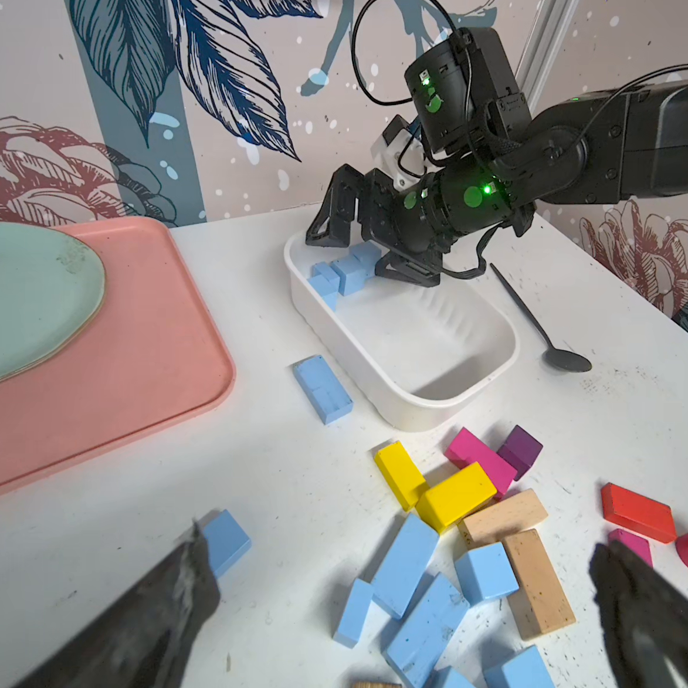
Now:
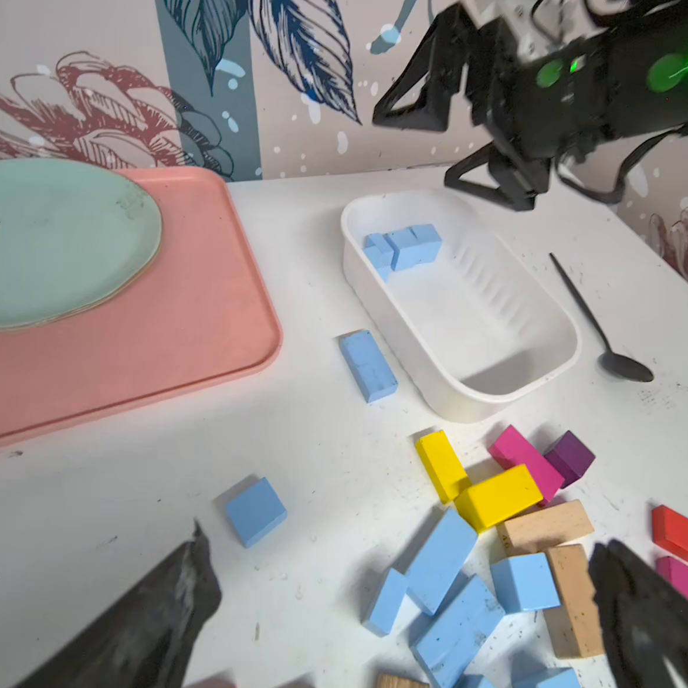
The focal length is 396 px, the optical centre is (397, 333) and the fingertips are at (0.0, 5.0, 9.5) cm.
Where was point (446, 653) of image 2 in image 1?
[416, 652]
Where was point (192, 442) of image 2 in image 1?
[149, 486]
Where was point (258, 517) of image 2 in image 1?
[223, 549]
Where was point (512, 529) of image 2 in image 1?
[471, 525]
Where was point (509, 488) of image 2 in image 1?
[464, 486]
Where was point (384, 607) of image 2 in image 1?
[351, 617]
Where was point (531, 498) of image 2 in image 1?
[486, 493]
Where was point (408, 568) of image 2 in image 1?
[374, 576]
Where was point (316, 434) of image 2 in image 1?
[276, 462]
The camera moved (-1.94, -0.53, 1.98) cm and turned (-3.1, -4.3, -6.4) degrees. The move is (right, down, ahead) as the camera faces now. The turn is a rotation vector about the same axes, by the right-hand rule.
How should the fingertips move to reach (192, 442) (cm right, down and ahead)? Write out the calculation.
In image 1: (149, 486)
Lens distortion: small, but non-square pixels can throw off triangulation
Depth ~ 29.0 cm
Right of the camera ~ -15.1 cm
Down from the camera ~ 7.5 cm
Offset = (right, down, depth) - fingertips = (-15.1, 7.5, 29.0) - (0.0, 5.0, 9.5) = (-15.1, 2.5, 19.5) cm
Is that point where the fingertips would close? no
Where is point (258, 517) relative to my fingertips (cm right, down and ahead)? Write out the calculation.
In image 1: (223, 549)
Lens distortion: small, but non-square pixels can throw off triangulation
Depth ~ 25.9 cm
Right of the camera ~ -9.1 cm
Down from the camera ~ 11.3 cm
Offset = (right, down, depth) - fingertips = (-9.1, 11.3, 25.9) - (0.0, 5.0, 9.5) = (-9.1, 6.3, 16.4) cm
Is that point where the fingertips would close? no
